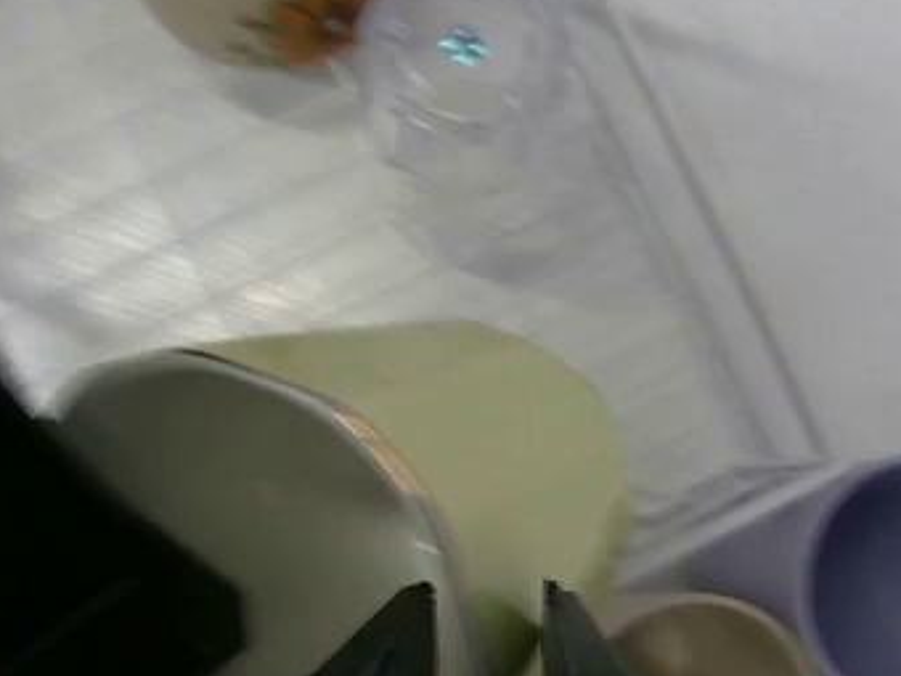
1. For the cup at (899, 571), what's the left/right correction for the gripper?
right by 6.0 inches
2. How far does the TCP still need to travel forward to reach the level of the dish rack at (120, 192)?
11.9 inches
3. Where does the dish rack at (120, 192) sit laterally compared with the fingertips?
left by 6.7 inches
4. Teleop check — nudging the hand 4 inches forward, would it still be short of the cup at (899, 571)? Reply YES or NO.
YES
